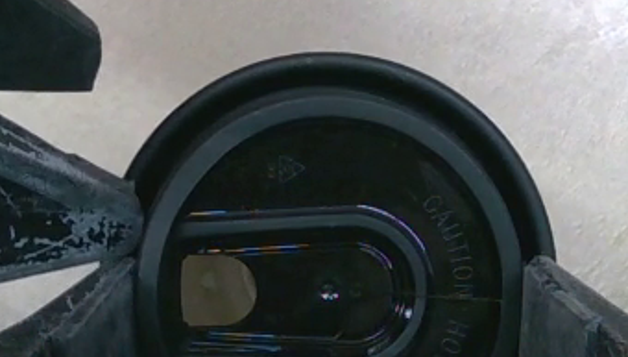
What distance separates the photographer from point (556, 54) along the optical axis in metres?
0.249

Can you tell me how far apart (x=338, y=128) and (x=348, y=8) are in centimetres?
11.5

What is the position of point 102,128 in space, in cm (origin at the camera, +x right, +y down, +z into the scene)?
(-6.7, -1.6, 25.7)

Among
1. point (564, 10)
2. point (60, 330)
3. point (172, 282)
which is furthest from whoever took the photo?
point (564, 10)

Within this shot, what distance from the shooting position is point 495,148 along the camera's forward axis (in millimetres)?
150

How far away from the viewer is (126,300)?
0.433 ft

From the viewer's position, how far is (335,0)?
25.3cm

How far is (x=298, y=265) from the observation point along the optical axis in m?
0.147

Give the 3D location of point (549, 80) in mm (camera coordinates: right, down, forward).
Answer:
(74, -31, 249)

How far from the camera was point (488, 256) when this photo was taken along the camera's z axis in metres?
0.144

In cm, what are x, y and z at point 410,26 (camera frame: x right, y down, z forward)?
(3.0, -4.7, 25.1)

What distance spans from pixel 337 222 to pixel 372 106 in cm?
2.2

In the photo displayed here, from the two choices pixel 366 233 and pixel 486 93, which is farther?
pixel 486 93

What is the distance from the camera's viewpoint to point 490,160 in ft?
0.491

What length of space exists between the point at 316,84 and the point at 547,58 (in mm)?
121

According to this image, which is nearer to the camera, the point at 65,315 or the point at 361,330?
the point at 65,315

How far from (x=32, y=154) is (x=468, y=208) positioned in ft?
0.244

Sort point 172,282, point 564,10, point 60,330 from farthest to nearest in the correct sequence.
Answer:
point 564,10
point 172,282
point 60,330

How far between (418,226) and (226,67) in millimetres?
127

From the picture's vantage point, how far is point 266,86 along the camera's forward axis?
0.504ft

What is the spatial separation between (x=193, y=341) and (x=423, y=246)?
4.5cm

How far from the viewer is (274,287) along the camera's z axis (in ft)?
0.483

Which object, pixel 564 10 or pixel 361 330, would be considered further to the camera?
pixel 564 10
